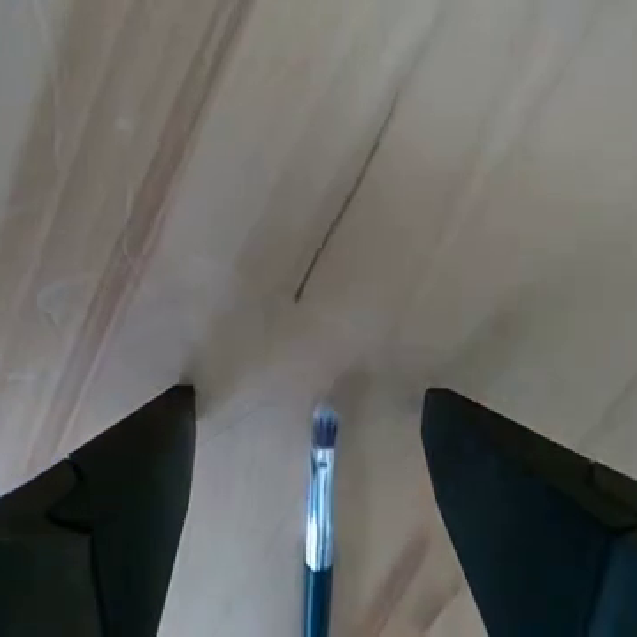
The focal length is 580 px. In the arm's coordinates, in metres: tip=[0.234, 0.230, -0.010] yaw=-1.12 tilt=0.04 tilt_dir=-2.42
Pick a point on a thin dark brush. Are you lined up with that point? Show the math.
Thin dark brush: at (315, 529)
Where the gripper would land: (314, 403)
Gap right in the image ≈ 0.002 m
Gap up in the image ≈ -0.031 m
Image right, in the arm's axes = (cos(yaw), sin(yaw)) = (cos(-1.12), sin(-1.12)) = (0.436, -0.900)
Image up, in the arm's axes = (-sin(yaw), cos(yaw)) = (0.900, 0.436)
Move = gap right × image right + gap up × image up = 0.002 × (0.436, -0.900) + (-0.031) × (0.900, 0.436) = (-0.027, -0.015) m
Target = tip + move = (0.234, 0.230) + (-0.027, -0.015) = (0.207, 0.215) m
Distance to move = √((-0.027)² + (-0.015)²) = 0.031 m
Lined up (within 0.02 m)? 0.031 ≥ 0.02, so no
